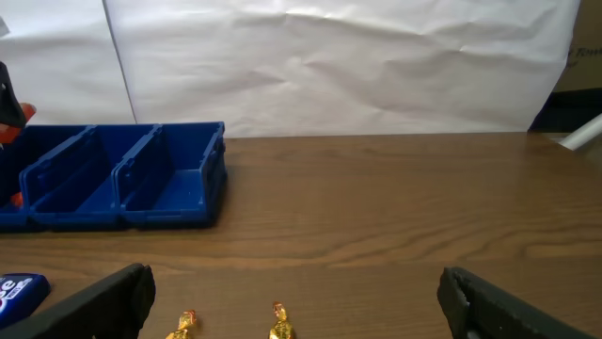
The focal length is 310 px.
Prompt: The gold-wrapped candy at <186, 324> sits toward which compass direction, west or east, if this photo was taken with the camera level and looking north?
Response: west

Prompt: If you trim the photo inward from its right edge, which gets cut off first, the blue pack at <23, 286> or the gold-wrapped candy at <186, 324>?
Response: the gold-wrapped candy

